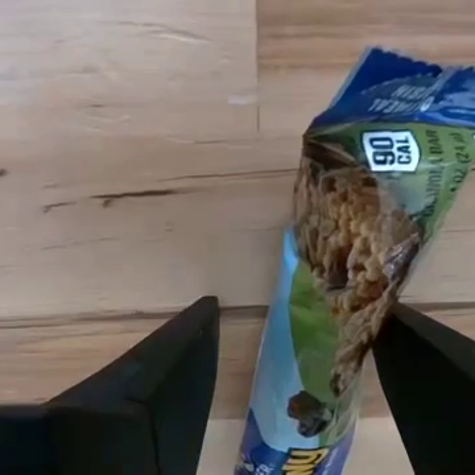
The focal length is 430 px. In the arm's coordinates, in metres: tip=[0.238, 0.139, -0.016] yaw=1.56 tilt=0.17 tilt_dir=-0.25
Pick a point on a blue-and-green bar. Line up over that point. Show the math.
Blue-and-green bar: at (356, 251)
Going straight down, the gripper lands at: (297, 311)
Error right in the picture ≈ 0.008 m
Error up in the picture ≈ 0.032 m
Picture right, in the arm's axes = (cos(yaw), sin(yaw)) = (cos(1.56), sin(1.56)) = (0.011, 1.000)
Picture up, in the arm's axes = (-sin(yaw), cos(yaw)) = (-1.000, 0.011)
Move = error right × picture right + error up × picture up = 0.008 × (0.011, 1.000) + 0.032 × (-1.000, 0.011) = (-0.032, 0.008) m
Goal = tip + move = (0.238, 0.139) + (-0.032, 0.008) = (0.206, 0.147) m
Distance to move = √((-0.032)² + 0.008²) = 0.033 m
Lined up before the move (within 0.02 m)? 0.033 ≥ 0.02, so no
